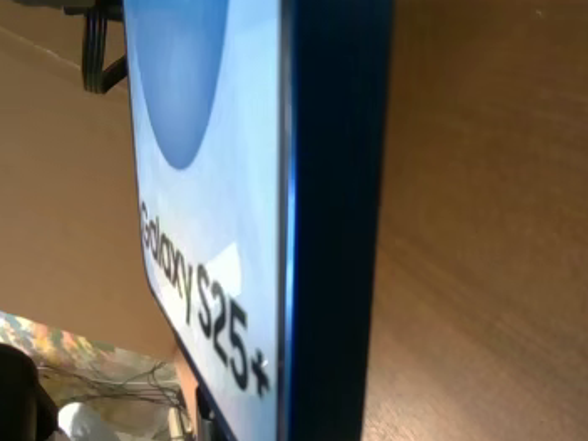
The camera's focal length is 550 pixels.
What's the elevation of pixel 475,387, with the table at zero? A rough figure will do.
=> 0 mm.
